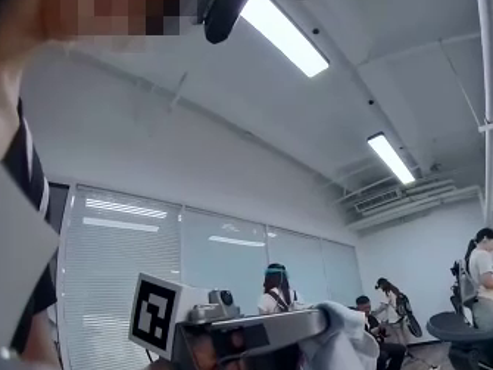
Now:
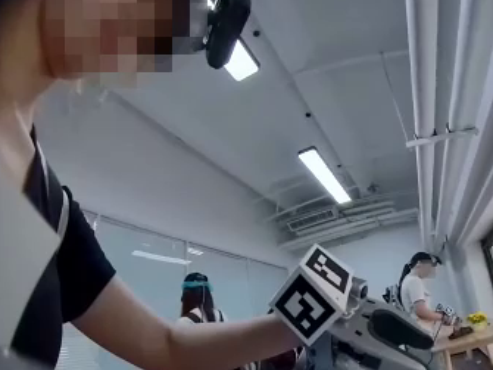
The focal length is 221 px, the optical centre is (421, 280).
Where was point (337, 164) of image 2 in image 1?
[400, 146]
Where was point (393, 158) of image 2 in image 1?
[452, 137]
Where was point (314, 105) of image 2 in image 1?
[377, 93]
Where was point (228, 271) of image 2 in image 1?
[304, 251]
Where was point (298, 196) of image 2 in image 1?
[363, 179]
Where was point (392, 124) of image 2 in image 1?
[451, 105]
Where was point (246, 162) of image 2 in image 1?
[314, 151]
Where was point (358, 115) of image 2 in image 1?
[419, 99]
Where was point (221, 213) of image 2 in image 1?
[294, 198]
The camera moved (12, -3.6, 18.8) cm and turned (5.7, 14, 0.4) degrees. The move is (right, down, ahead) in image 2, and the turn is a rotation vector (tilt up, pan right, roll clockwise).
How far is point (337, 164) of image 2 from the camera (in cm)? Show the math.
Match in image 1: (400, 146)
Lens distortion: too large to triangulate
Estimated depth ~ 294.9 cm
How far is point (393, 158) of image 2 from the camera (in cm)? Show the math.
Match in image 1: (452, 137)
Lens distortion: too large to triangulate
Estimated depth ~ 301.7 cm
